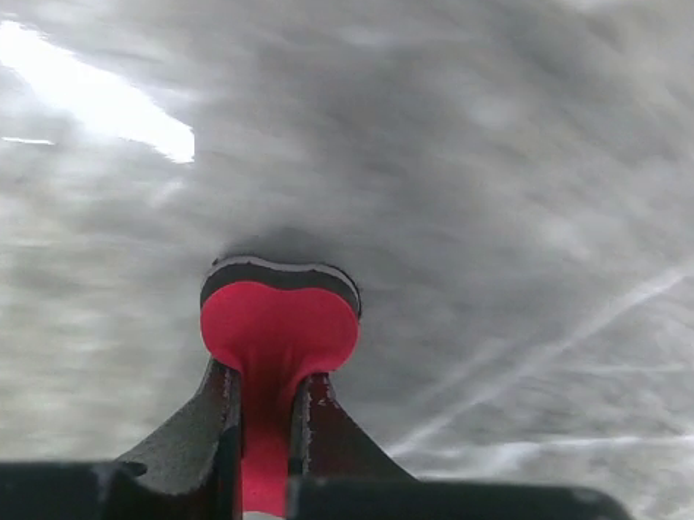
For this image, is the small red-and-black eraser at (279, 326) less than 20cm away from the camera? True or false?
true
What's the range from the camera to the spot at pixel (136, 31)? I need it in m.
about 0.118m
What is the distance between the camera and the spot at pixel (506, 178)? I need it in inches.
about 5.6in
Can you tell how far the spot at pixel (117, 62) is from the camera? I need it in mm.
about 120mm
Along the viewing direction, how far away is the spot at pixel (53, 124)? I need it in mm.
about 124mm
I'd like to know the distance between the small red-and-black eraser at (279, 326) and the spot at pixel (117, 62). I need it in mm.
about 66mm
